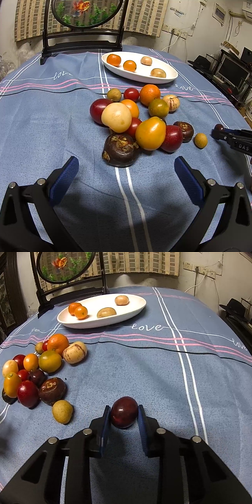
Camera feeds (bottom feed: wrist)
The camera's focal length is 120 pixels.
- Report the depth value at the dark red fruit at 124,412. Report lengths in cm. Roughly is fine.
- Around 11 centimetres.
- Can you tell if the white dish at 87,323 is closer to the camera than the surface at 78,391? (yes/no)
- no
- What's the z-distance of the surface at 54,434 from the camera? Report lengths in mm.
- Looks like 114 millimetres.
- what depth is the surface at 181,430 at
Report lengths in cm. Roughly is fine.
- It's about 11 centimetres away.
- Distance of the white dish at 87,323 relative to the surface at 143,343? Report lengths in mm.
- Straight line: 120 millimetres.
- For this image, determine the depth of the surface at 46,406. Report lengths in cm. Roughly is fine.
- Somewhere near 14 centimetres.
